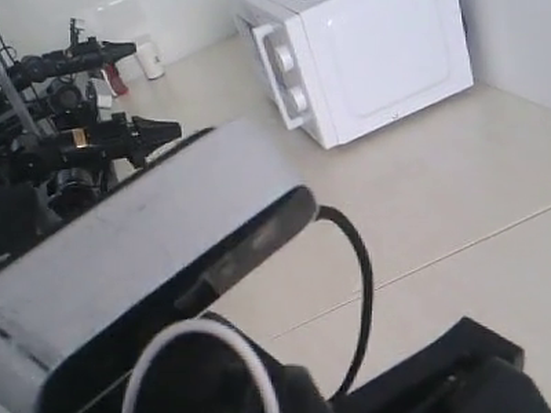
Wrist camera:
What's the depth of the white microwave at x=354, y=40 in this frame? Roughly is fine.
About 113 cm from the camera.
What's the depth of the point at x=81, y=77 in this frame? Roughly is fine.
About 155 cm from the camera.
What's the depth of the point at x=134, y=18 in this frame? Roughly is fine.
About 201 cm from the camera.
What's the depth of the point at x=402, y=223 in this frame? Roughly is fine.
About 96 cm from the camera.
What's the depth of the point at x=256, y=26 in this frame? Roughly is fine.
About 128 cm from the camera.
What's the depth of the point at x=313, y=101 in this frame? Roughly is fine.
About 116 cm from the camera.
